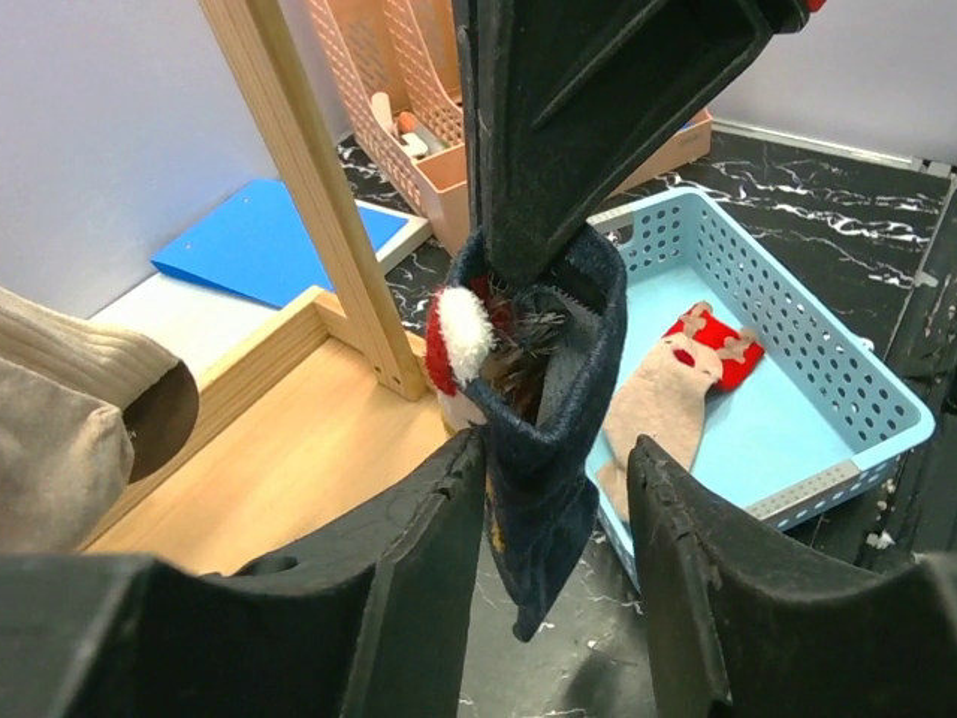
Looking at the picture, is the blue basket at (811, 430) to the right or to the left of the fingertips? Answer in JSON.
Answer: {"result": "right"}
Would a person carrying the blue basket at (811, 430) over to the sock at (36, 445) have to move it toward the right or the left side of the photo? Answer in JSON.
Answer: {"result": "left"}
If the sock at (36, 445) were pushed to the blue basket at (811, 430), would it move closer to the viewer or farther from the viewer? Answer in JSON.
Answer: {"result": "farther"}
